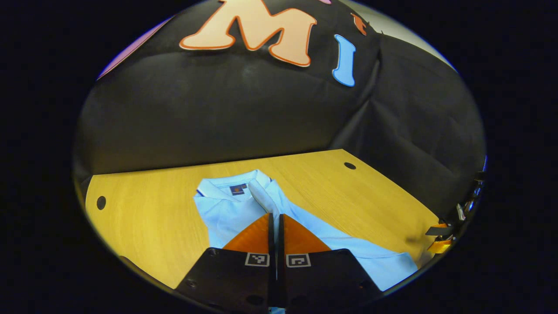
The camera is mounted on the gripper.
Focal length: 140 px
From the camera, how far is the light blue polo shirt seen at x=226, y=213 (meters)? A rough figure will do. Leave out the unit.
0.21

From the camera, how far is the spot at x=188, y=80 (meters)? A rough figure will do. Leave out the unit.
0.20

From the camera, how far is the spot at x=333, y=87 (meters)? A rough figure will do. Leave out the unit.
0.39

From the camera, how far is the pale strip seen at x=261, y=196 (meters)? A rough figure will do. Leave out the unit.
0.16

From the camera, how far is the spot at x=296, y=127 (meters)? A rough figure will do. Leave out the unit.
0.42

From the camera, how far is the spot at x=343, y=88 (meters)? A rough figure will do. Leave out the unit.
0.42

